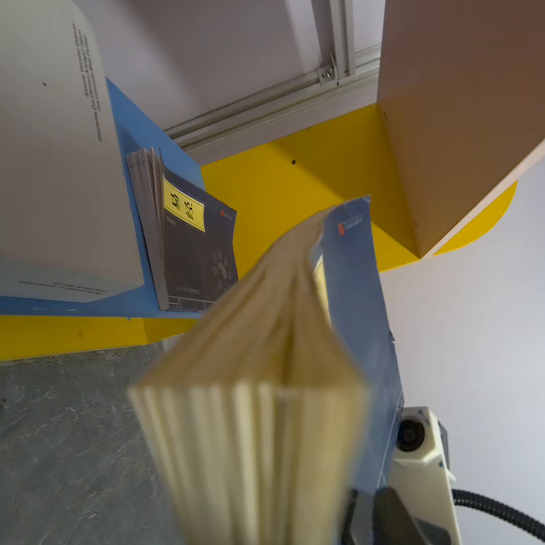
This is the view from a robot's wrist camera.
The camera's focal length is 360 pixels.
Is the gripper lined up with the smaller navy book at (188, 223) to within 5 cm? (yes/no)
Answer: no
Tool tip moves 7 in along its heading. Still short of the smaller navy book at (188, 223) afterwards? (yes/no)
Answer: yes
